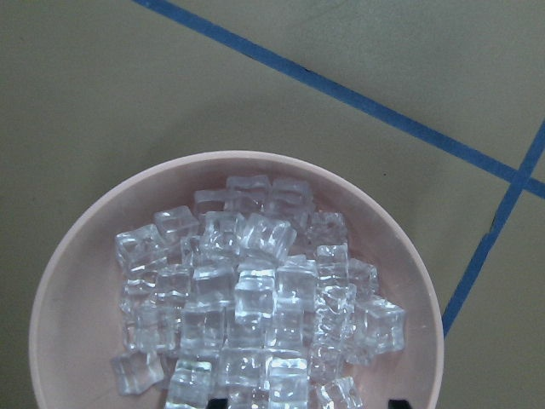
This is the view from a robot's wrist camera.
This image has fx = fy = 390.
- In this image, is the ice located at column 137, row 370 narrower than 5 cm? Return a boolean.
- True
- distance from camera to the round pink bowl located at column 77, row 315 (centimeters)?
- ~21.8 cm.
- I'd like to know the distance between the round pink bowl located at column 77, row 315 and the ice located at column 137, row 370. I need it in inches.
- ~2.1 in.
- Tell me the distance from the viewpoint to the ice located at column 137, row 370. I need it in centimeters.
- ~24.3 cm.
